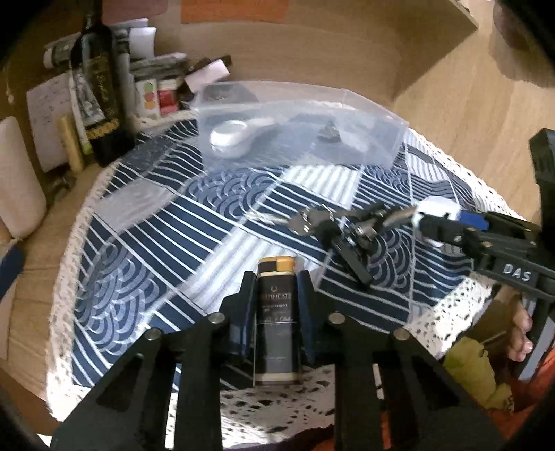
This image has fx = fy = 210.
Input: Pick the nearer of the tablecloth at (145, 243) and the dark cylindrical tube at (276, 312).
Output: dark cylindrical tube
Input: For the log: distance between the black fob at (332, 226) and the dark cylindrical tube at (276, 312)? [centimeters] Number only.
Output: 9
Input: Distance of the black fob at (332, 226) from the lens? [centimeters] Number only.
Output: 16
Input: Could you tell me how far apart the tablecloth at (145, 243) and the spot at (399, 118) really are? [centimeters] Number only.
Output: 32
